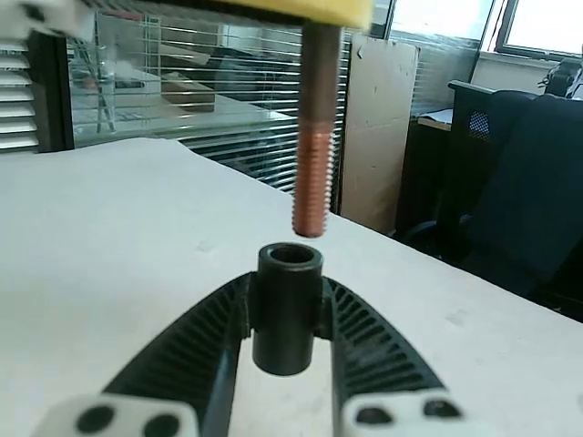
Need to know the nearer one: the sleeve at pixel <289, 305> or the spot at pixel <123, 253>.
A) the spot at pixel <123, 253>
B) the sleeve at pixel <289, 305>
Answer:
B
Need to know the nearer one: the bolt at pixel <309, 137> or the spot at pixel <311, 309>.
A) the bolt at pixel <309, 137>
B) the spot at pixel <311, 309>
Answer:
A
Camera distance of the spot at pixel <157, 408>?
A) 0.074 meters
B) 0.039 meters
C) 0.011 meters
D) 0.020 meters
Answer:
A
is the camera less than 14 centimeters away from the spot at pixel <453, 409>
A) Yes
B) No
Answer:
A
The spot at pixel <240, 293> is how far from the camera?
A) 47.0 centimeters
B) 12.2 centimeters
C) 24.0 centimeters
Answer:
B
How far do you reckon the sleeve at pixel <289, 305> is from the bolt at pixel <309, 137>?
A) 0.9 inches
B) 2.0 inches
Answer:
B
